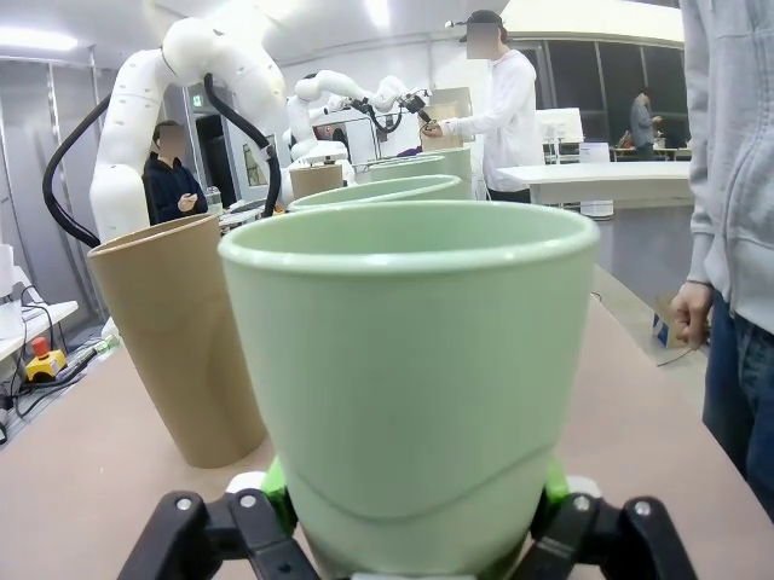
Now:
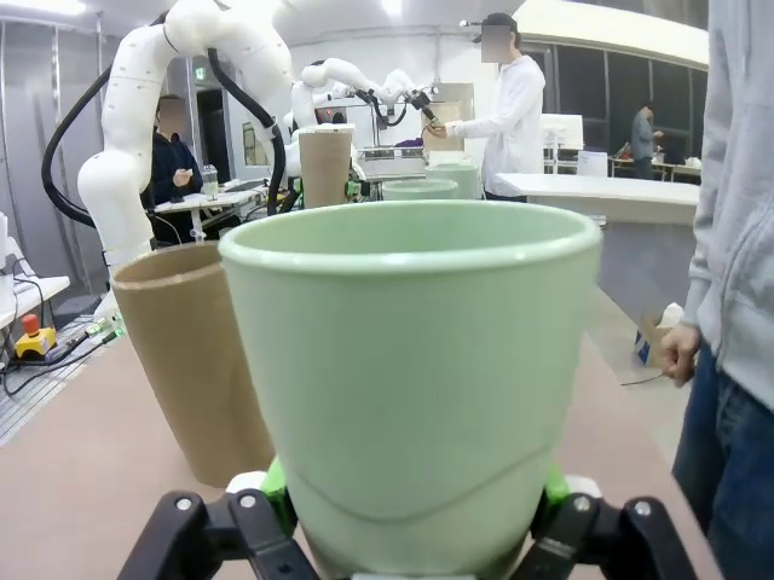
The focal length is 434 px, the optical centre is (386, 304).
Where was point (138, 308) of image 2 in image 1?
[110, 270]
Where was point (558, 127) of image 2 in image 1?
[556, 122]
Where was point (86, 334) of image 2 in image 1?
[94, 351]
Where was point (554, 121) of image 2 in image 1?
[552, 116]
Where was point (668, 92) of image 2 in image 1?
[662, 77]
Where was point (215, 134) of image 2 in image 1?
[218, 160]
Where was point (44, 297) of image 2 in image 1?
[52, 321]
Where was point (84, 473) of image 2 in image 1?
[75, 462]
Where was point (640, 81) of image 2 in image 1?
[634, 68]
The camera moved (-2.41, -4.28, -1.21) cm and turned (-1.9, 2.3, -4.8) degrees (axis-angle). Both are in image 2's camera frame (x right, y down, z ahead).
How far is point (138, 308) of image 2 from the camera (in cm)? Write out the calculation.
Same point in image 1: (110, 270)
Lens distortion: too large to triangulate
Depth ≈ 22.1 cm
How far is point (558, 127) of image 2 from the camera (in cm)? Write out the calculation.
Same point in image 1: (556, 122)
Lens distortion: too large to triangulate
Depth ≈ 461.4 cm
